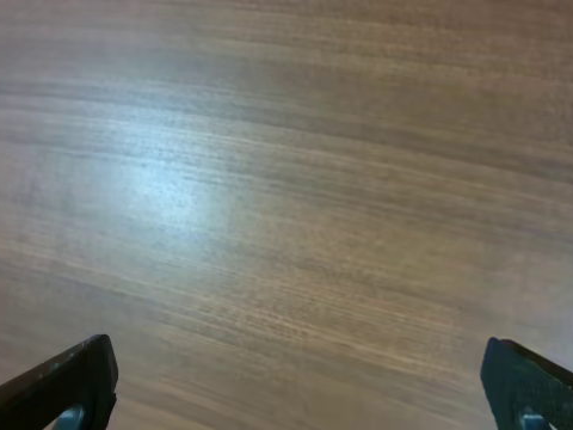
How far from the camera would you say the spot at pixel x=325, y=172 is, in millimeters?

287 millimeters.

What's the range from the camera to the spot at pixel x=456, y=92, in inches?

10.6 inches.

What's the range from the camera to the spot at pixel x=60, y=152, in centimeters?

34.4 centimeters.

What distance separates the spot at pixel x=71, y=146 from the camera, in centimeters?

34.2 centimeters.

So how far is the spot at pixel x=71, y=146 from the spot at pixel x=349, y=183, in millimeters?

241 millimeters.

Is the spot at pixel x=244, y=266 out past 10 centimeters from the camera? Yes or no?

Yes.

